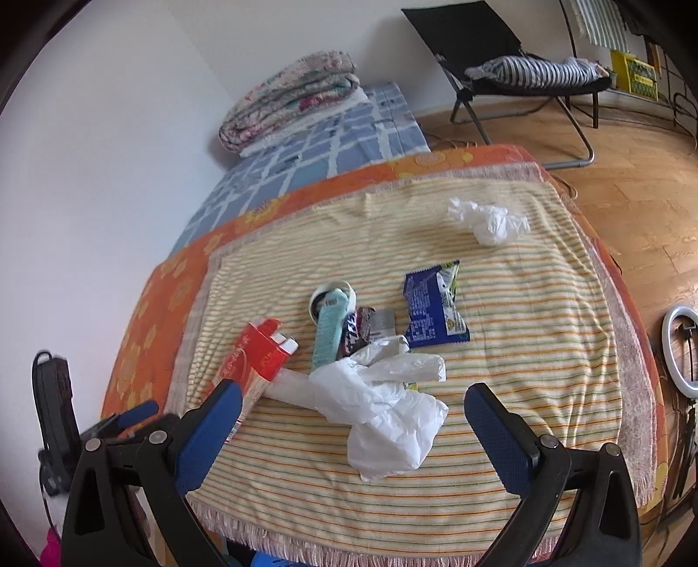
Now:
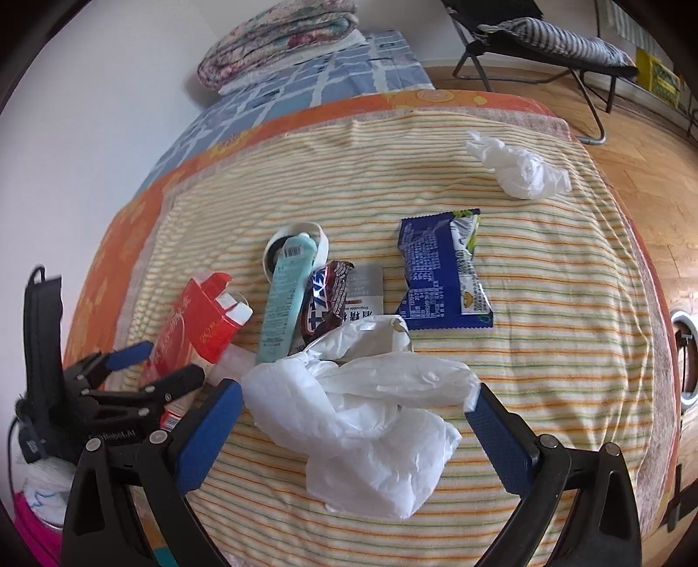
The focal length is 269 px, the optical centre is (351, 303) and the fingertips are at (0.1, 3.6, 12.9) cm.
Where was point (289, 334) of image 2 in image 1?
[333, 356]
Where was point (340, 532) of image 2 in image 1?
[372, 497]
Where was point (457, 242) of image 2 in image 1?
[441, 287]
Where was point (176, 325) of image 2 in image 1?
[238, 356]
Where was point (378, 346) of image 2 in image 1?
[391, 353]
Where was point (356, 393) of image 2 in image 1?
[378, 379]
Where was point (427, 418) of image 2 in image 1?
[424, 396]
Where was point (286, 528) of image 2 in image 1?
[330, 502]
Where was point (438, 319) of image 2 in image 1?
[431, 340]
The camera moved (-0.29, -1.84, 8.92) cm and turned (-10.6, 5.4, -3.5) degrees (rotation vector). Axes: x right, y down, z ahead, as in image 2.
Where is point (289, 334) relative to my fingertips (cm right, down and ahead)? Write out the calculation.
In image 1: (333, 356)
Lens distortion: small
Corrected for the turn = (333, 356) rotated by (10.6, -5.4, 3.5) degrees = (306, 304)
Parallax in y = 304 - 334 = -30 px
Pixels from centre = 304 - 303 = 1 px
Depth = (focal length * move down - pixels from centre * move ahead) / parallax = (269 * (-1.84) - 1 * 8.92) / (-30) = (-494.96 - 8.92) / (-30) = -503.88 / (-30) = 16.8 cm
Right of the camera = (x - centre x) * depth / focal length = (289 - 351) * 16.8 / 269 = -3.9 cm
Down from the camera = (y - centre y) * depth / focal length = (334 - 303) * 16.8 / 269 = 1.9 cm
From the fingertips = (right, down, depth) - fingertips = (-3.9, 1.9, 16.8) - (0.1, 3.6, 12.9) = (-4.0, -1.7, 3.9) cm
Would closing now pinch that exact spot? no
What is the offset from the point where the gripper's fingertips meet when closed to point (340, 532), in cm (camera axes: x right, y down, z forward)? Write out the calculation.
In image 1: (372, 497)
Lens distortion: too large to triangulate
Depth: about 12.9 cm
Right of the camera: about -0.8 cm
Down from the camera: about 15.1 cm
From the fingertips = (right, down, depth) - fingertips = (-0.8, 15.1, 12.9) - (0.1, 3.6, 12.9) = (-0.9, 11.5, 0.0) cm
Would closing now pinch that exact spot? no
